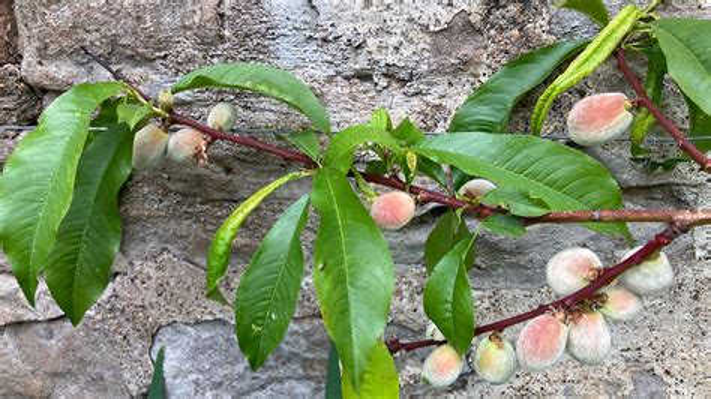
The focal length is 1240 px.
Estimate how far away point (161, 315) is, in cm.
80.3
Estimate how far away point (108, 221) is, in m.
0.724
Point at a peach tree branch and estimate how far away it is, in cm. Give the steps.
Location: (567, 299)
Endpoints: (393, 353), (690, 227)
Size in the image = sqrt((690 - 393)**2 + (353 - 227)**2) = 323 px
Real size ~ 16.5 cm
Depth = focal length * real size / size in the image = 1240 * 16.5 / 323 = 63.3 cm
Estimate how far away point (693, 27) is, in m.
0.665
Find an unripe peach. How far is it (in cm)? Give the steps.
Location: (599, 119)
Endpoints: (569, 132), (629, 105)
Size in the image = sqrt((629 - 569)**2 + (132 - 105)**2) = 66 px
Real size ~ 3.6 cm
Depth = focal length * real size / size in the image = 1240 * 3.6 / 66 = 67.6 cm
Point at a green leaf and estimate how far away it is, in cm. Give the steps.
Location: (350, 272)
Endpoints: (336, 171), (359, 389)
Size in the image = sqrt((359 - 336)**2 + (389 - 171)**2) = 219 px
Real size ~ 10.7 cm
Depth = focal length * real size / size in the image = 1240 * 10.7 / 219 = 60.6 cm
